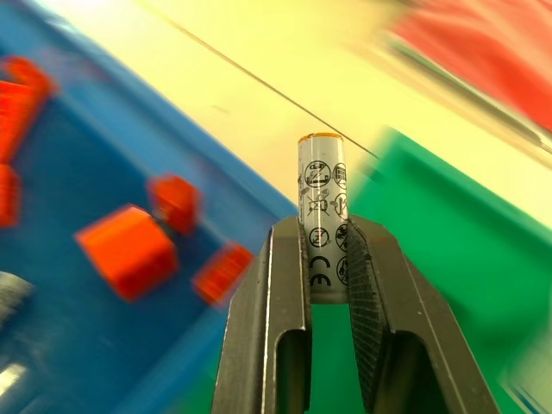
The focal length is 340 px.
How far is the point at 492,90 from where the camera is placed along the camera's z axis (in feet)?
0.996

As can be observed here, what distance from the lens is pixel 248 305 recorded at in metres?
0.062

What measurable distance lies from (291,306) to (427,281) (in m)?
0.027

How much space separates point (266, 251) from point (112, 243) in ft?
0.371

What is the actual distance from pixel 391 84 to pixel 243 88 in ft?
0.421

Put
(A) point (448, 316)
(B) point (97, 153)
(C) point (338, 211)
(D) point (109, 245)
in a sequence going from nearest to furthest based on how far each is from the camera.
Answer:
(A) point (448, 316)
(C) point (338, 211)
(D) point (109, 245)
(B) point (97, 153)

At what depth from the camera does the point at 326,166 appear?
0.097 metres

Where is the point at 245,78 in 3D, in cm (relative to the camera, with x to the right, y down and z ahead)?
(-2.1, -10.2, 27.0)

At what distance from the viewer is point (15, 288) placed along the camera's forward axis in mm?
173

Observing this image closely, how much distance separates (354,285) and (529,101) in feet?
1.095

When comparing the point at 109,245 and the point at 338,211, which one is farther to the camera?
the point at 109,245

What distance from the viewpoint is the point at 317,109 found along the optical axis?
26.5 centimetres

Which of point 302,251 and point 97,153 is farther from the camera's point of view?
point 97,153

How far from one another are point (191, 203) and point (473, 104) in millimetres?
260

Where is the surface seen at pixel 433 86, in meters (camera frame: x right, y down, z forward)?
(0.142, -0.106, 0.296)

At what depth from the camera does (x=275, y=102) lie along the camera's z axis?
261mm

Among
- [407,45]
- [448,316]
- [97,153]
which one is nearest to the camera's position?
[448,316]

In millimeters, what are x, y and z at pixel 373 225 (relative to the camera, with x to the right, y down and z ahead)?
(25, 5, 84)

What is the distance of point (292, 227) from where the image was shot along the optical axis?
87 mm

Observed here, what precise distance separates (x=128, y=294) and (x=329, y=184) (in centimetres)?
12.8

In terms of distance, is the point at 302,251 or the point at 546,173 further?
the point at 546,173

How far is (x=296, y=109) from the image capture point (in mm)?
261

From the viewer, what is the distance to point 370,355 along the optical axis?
0.204ft
